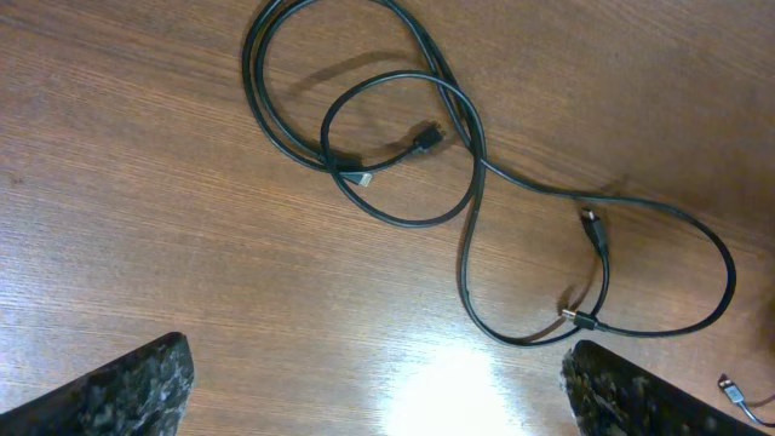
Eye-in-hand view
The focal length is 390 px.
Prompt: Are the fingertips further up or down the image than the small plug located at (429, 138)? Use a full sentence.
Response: The fingertips are further down in the image.

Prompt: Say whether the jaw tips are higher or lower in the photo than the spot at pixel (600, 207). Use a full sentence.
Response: The jaw tips are lower in the photo.

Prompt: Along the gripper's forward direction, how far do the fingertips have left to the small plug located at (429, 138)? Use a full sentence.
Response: Ignoring sideways offset, the small plug located at (429, 138) is ahead of the fingertips along the gripper's axis by 254 millimeters.

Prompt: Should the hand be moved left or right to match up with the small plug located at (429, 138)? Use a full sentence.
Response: With the gripper as reference, the small plug located at (429, 138) sits to the right.

